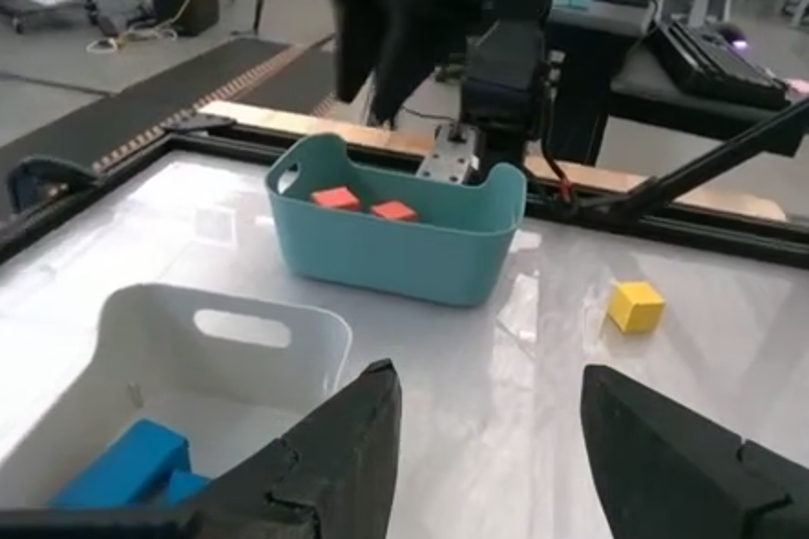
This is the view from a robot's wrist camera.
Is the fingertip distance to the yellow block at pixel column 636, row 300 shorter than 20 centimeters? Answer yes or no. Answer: no
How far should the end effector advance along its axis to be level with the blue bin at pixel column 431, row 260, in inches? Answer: 13.6 inches
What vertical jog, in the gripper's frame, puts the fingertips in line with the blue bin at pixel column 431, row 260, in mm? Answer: down: 85 millimeters
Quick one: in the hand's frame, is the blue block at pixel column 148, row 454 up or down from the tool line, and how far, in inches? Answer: down: 5.2 inches
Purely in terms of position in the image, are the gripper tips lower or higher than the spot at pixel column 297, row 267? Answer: lower
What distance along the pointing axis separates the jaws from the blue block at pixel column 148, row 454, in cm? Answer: 16.0 centimeters
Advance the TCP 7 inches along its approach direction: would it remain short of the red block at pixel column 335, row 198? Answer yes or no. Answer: yes
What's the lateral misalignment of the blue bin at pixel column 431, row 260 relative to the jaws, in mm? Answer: left: 18 millimeters
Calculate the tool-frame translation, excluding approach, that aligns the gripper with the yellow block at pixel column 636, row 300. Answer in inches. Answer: right: 5.9 inches, down: 4.9 inches
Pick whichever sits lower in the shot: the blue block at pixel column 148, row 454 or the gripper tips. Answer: the blue block at pixel column 148, row 454
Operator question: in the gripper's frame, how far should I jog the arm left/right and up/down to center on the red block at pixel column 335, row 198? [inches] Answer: left: 4.0 inches, down: 1.8 inches
